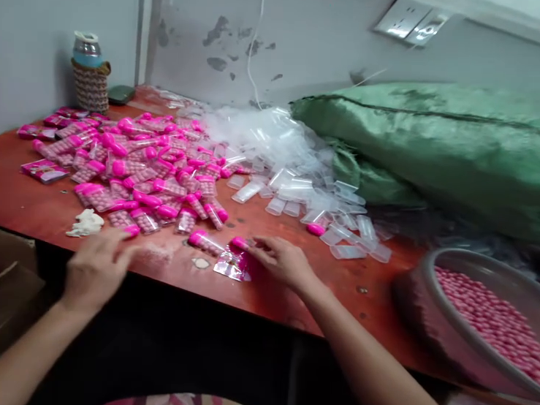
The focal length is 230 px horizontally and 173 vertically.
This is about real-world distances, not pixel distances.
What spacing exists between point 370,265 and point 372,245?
0.061 metres

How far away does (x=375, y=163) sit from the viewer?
0.650m

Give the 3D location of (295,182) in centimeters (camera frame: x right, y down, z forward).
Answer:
(6.0, -7.1, 64.8)

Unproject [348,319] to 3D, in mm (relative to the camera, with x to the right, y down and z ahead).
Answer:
(93, 197, 333)

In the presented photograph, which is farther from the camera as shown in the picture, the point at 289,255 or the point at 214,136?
the point at 214,136

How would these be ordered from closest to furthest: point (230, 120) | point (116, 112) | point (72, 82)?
point (72, 82)
point (116, 112)
point (230, 120)

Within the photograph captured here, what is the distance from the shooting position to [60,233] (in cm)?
29.5

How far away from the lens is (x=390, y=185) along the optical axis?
2.092 feet

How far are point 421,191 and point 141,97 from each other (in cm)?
97.7

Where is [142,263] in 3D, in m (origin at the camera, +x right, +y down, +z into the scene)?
(-0.203, 0.133, 0.331)

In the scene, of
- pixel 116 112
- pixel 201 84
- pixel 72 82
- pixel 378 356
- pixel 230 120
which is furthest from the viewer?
pixel 201 84

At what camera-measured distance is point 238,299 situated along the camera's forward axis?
0.373 meters

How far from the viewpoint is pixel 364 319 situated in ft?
1.552

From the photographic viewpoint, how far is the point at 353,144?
2.140ft

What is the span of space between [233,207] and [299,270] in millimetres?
230

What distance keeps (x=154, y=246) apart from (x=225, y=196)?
230mm

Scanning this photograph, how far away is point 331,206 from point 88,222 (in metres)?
0.546

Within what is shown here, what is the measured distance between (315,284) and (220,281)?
14.6 centimetres

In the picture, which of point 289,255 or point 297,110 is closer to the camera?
point 289,255

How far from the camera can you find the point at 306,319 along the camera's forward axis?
40.0 centimetres

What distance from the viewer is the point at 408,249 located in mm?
705

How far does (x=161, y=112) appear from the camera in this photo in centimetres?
70.9
